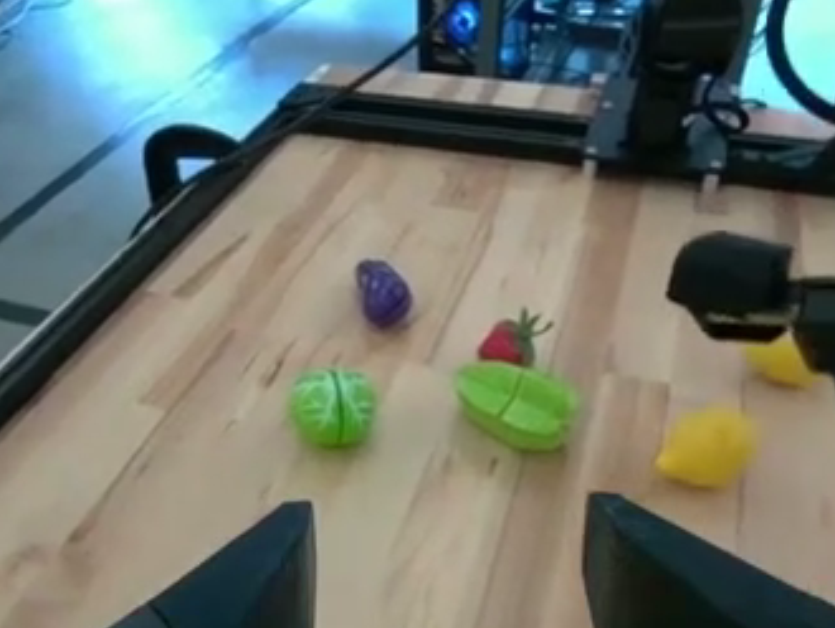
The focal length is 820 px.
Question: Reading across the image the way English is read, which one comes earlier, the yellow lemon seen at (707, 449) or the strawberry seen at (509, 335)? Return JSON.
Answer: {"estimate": "the strawberry"}

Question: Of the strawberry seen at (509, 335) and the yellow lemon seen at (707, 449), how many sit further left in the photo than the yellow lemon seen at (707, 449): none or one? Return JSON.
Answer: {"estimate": "one"}

